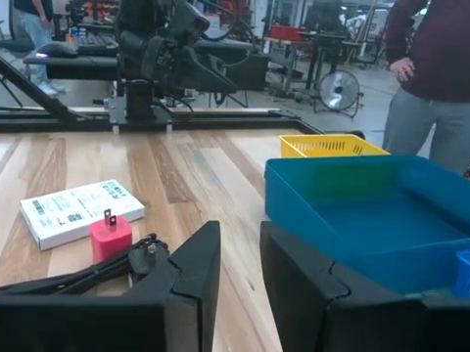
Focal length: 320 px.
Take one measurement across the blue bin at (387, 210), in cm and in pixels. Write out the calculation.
Actual size ≈ 21.1 cm
Opposite edges: (270, 160), (462, 249)
Apparent size = √((462 - 270)² + (249 - 160)²) = 212 px
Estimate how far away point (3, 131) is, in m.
0.581
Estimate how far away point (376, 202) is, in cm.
46.3
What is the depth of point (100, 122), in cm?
62.8
